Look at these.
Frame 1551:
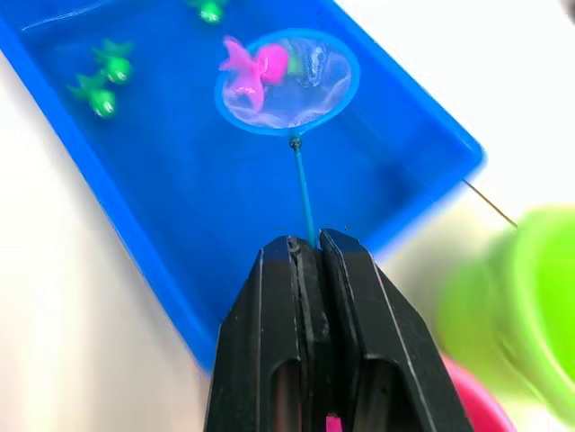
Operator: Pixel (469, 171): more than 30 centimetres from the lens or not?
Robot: No
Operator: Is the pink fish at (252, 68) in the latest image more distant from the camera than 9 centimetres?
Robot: Yes
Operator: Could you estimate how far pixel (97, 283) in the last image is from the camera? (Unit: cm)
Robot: 19.8 centimetres
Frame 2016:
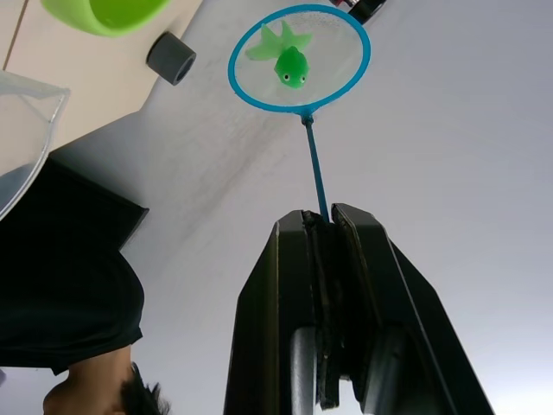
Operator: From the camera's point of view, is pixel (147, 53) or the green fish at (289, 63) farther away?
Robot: Pixel (147, 53)
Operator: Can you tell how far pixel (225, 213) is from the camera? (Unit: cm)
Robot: 83.6 centimetres
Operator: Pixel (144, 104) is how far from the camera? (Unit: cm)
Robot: 74.3 centimetres
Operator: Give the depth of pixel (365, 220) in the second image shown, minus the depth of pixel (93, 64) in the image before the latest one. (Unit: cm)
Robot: -16.8 centimetres
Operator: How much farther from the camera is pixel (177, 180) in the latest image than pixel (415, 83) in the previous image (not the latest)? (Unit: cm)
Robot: 59.9 centimetres
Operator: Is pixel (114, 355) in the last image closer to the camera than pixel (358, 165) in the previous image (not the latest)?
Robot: No
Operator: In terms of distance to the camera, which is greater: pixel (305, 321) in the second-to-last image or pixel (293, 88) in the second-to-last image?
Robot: Pixel (293, 88) in the second-to-last image
